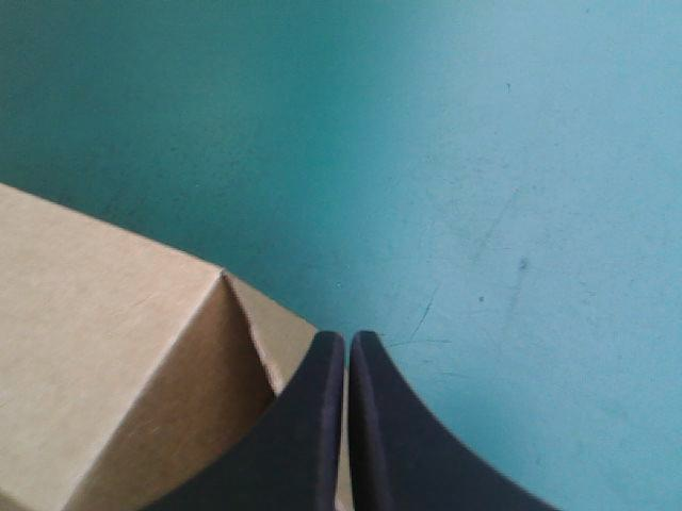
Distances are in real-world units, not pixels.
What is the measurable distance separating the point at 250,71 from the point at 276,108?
0.157 ft

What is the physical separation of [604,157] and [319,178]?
0.210 meters

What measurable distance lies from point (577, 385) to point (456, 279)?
0.328 ft

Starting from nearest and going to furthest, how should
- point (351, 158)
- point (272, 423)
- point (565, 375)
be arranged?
1. point (272, 423)
2. point (565, 375)
3. point (351, 158)

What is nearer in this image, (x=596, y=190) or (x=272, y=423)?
(x=272, y=423)

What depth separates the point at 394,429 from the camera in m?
0.079

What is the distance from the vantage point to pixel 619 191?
36.8cm

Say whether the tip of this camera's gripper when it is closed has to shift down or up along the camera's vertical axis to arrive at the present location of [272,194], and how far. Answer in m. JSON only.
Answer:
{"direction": "up", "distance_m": 0.062}

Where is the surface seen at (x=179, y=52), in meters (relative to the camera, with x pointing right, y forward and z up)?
(-0.150, 0.497, 0.167)

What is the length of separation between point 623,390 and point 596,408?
2.1 centimetres

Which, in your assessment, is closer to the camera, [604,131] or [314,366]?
[314,366]

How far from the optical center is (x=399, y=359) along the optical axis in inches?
14.41

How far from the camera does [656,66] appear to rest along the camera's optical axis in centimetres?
39.0

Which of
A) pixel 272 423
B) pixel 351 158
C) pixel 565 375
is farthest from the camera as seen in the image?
pixel 351 158

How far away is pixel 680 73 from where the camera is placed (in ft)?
1.260

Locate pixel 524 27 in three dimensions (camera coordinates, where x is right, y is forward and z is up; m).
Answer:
(0.148, 0.423, 0.163)

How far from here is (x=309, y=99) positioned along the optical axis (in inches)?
17.65

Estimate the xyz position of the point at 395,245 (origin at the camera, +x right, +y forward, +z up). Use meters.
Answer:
(0.042, 0.391, -0.011)

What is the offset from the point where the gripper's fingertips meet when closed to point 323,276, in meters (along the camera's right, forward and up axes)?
(-0.014, 0.275, -0.002)

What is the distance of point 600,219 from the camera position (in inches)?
14.38

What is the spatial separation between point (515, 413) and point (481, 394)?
23 mm

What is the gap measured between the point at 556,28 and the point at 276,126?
0.237 metres

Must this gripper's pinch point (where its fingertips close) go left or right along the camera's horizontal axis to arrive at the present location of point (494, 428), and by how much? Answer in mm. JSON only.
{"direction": "right", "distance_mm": 98}

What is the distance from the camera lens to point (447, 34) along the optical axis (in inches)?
17.22

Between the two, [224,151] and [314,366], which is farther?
[224,151]

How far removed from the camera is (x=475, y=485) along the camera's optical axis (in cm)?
6.5

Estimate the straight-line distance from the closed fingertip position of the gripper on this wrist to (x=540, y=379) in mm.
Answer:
263
